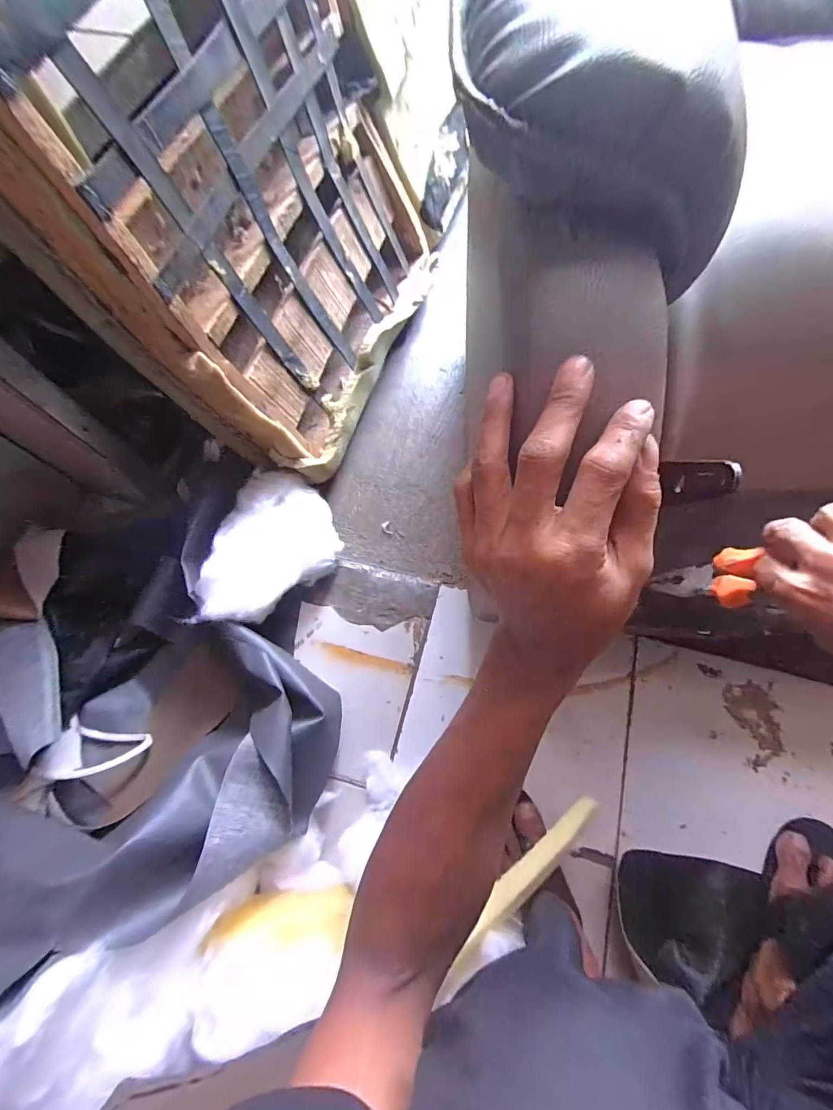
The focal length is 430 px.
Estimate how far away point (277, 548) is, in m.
0.59
